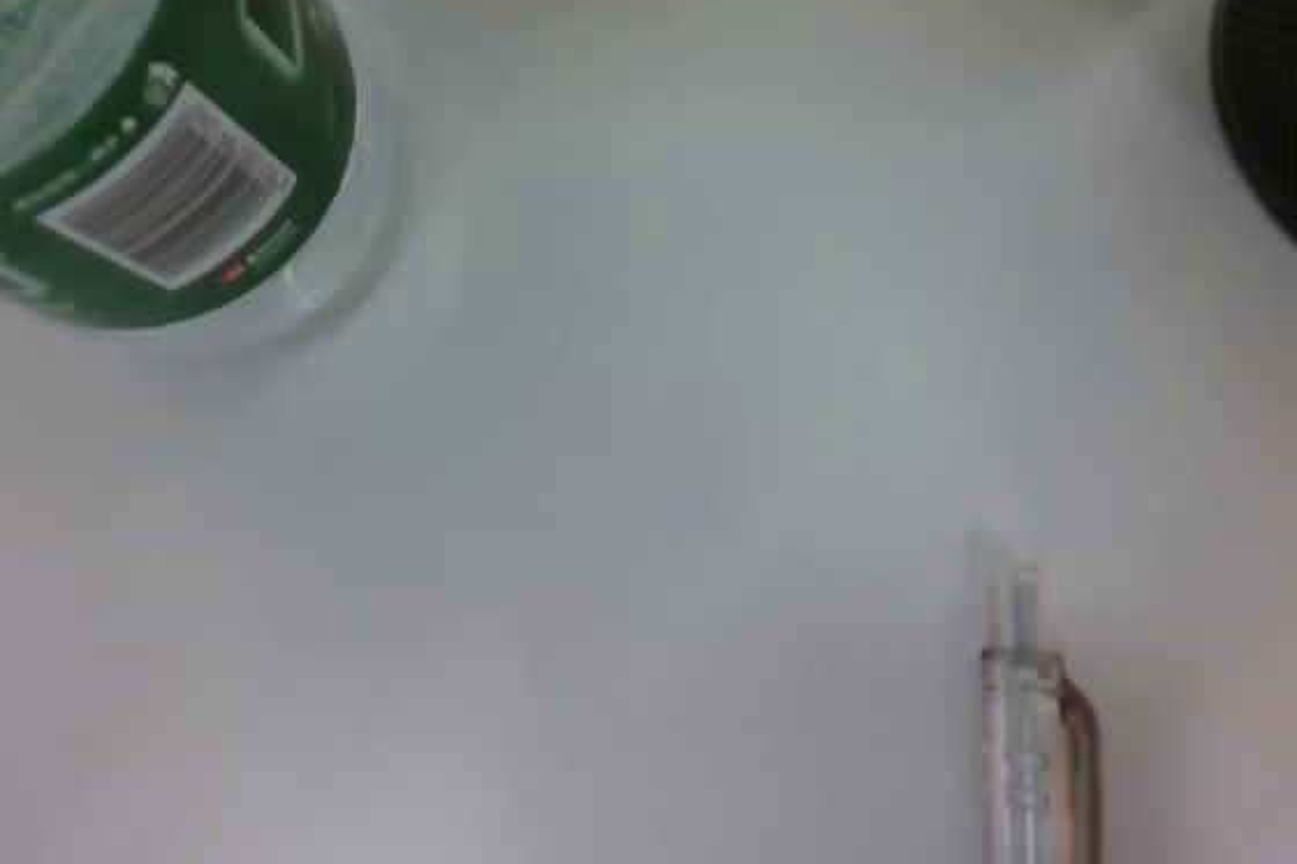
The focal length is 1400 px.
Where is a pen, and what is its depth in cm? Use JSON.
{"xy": [1031, 726], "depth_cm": 18.5}
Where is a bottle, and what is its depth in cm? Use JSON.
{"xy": [123, 54], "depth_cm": 13.8}
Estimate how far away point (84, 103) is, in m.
0.138
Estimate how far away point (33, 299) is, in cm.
16.6
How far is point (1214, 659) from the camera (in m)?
0.192
